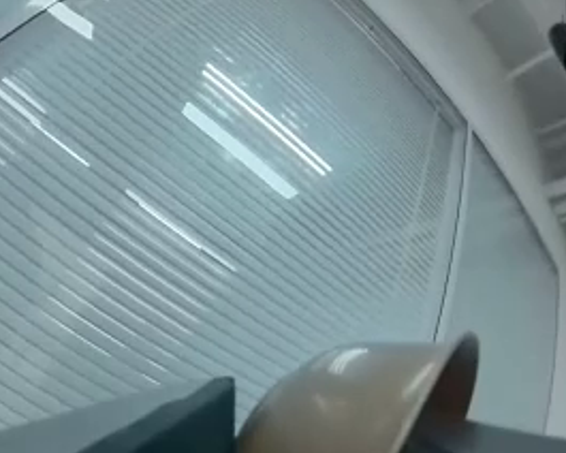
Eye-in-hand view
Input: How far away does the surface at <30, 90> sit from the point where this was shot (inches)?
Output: 15.4 in
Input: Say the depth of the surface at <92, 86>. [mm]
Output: 450 mm
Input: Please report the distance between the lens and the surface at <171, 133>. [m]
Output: 0.512 m
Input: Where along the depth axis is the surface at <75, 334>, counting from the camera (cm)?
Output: 37.1 cm
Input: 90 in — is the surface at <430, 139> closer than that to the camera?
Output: yep
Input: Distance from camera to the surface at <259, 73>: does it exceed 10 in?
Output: yep
